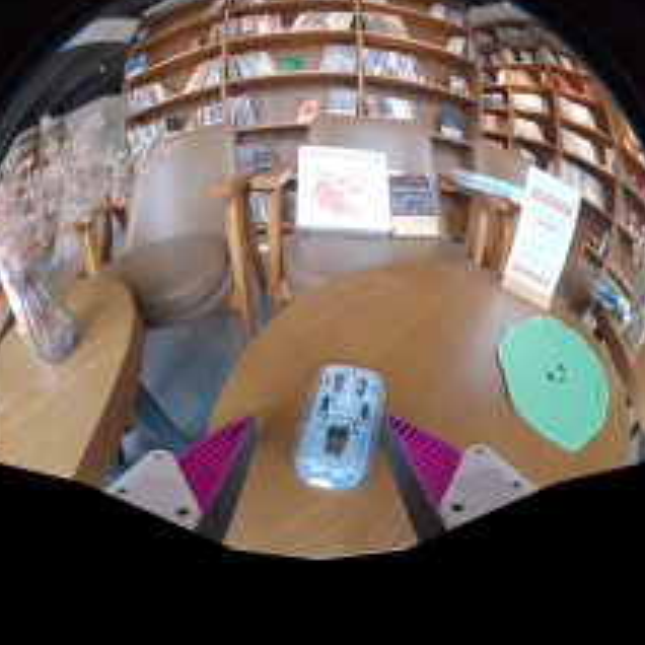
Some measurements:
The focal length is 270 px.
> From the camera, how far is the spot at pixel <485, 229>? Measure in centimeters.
around 63.2 cm
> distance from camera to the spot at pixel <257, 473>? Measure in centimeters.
around 17.4 cm
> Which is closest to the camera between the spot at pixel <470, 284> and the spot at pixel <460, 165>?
the spot at pixel <470, 284>
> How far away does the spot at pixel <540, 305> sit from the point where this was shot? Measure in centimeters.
around 33.9 cm
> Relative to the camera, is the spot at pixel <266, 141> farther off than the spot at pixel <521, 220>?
yep
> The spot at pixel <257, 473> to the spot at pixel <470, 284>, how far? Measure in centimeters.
around 39.1 cm
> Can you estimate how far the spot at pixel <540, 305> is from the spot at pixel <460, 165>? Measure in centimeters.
around 203.3 cm
